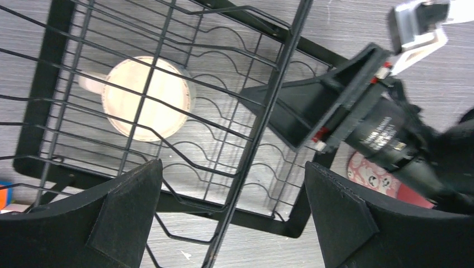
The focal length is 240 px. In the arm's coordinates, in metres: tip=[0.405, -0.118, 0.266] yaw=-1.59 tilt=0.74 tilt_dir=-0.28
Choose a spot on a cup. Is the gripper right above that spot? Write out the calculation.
Cup: at (170, 89)
Going straight down, the gripper lands at: (201, 123)
Error right in the picture ≈ -0.038 m
Error up in the picture ≈ 0.047 m
Picture right, in the arm's axes = (cos(yaw), sin(yaw)) = (cos(-1.59), sin(-1.59)) = (-0.019, -1.000)
Picture up, in the arm's axes = (-sin(yaw), cos(yaw)) = (1.000, -0.019)
Move = error right × picture right + error up × picture up = -0.038 × (-0.019, -1.000) + 0.047 × (1.000, -0.019) = (0.048, 0.037) m
New position = tip + move = (0.405, -0.118) + (0.048, 0.037) = (0.453, -0.081) m
Distance to move = √(0.048² + 0.037²) = 0.061 m
Lined up (within 0.02 m)? 0.061 ≥ 0.02, so no
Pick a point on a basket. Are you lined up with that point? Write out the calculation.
Basket: at (231, 34)
Going straight down, the gripper lands at: (201, 123)
Error right in the picture ≈ 0.046 m
Error up in the picture ≈ 0.129 m
Picture right, in the arm's axes = (cos(yaw), sin(yaw)) = (cos(-1.59), sin(-1.59)) = (-0.019, -1.000)
Picture up, in the arm's axes = (-sin(yaw), cos(yaw)) = (1.000, -0.019)
Move = error right × picture right + error up × picture up = 0.046 × (-0.019, -1.000) + 0.129 × (1.000, -0.019) = (0.128, -0.048) m
New position = tip + move = (0.405, -0.118) + (0.128, -0.048) = (0.533, -0.166) m
Distance to move = √(0.128² + (-0.048)²) = 0.137 m
Lined up (within 0.02 m)? 0.137 ≥ 0.02, so no
